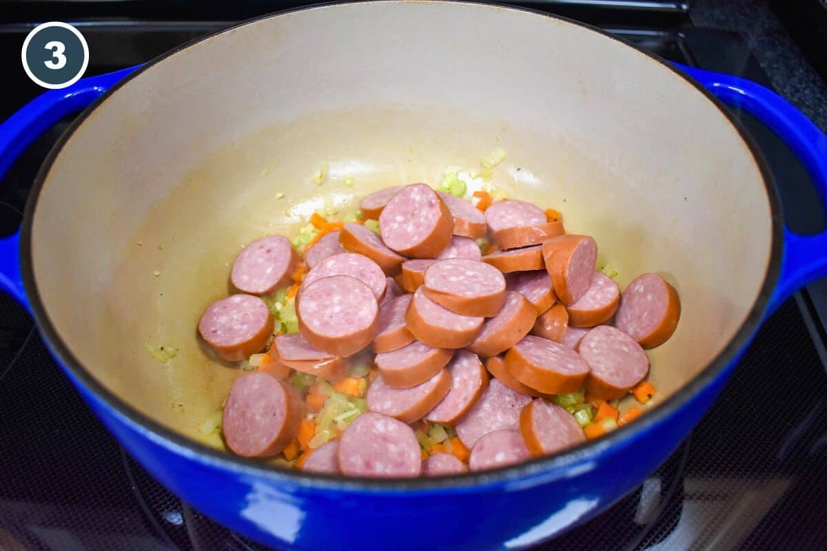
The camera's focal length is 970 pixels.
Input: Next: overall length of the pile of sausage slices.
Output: 180 mm
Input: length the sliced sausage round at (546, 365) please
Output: 31 mm
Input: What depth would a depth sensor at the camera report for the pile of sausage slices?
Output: 366 mm
